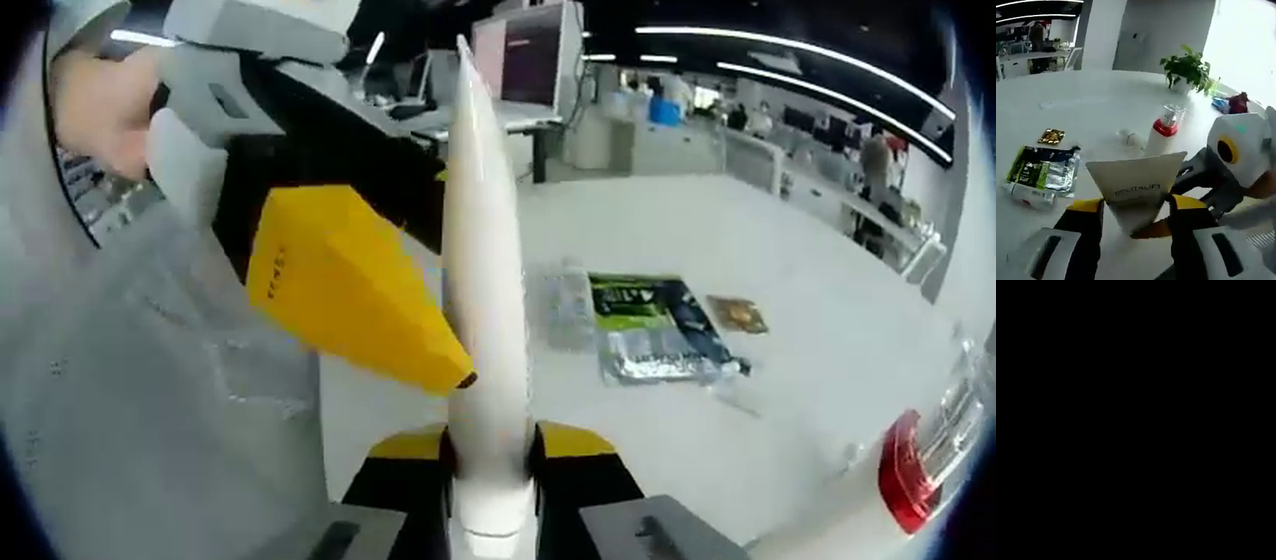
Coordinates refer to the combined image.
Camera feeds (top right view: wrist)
Depth comparison of the green foil packet at column 1043, row 168 and the potted plant at column 1185, row 71: the farther is the potted plant.
The real-world distance between the green foil packet at column 1043, row 168 and the table at column 1012, row 115 is approximately 0.300 m.
Judging by eye, the table at column 1012, row 115 is 0.363 m from the camera.
